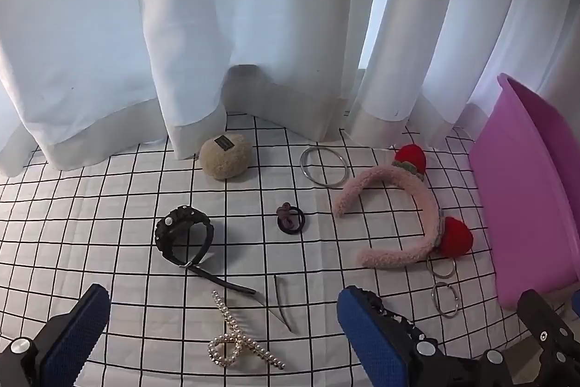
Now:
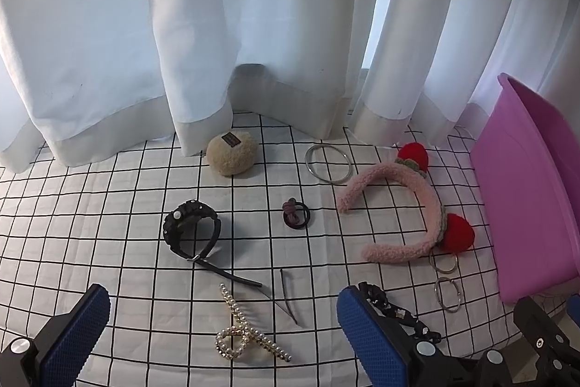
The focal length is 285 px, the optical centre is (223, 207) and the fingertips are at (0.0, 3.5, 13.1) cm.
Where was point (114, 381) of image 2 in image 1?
out of view
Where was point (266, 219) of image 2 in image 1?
[260, 224]
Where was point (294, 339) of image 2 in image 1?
[288, 346]
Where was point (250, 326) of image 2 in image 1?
[242, 333]
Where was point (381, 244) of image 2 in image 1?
[377, 249]
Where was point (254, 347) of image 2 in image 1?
[247, 355]
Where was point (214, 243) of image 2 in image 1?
[207, 249]
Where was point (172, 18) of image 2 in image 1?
[162, 19]
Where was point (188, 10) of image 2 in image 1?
[178, 10]
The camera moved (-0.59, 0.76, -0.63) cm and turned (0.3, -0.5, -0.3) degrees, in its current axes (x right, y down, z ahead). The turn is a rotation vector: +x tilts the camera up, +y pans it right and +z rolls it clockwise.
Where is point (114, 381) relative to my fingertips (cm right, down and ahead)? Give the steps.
In image 1: out of view, so can't triangulate
Estimated depth: about 26.3 cm
Right of the camera: about -12.5 cm
Down from the camera: about 19.8 cm
Offset = (right, down, depth) - fingertips = (-12.5, 19.8, 26.3) - (0.0, 3.5, 13.1) = (-12.5, 16.3, 13.2) cm
Would the fingertips close on that exact spot? no
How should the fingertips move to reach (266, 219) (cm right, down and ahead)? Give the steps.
In image 1: (260, 224)
Lens distortion: small
Without the rotation = (260, 224) rotated by (-0.3, 0.5, 0.3) degrees = (262, 226)
Shift in y = 226 - 219 = 7 px, too small to triangulate
Estimated depth: about 35.5 cm
Right of the camera = (x - centre x) * depth / focal length = (266 - 223) * 35.5 / 285 = 5.4 cm
Down from the camera = (y - centre y) * depth / focal length = (219 - 207) * 35.5 / 285 = 1.5 cm
Offset = (right, down, depth) - fingertips = (5.4, 1.5, 35.5) - (0.0, 3.5, 13.1) = (5.4, -2.0, 22.4) cm
Would the fingertips close on that exact spot? no
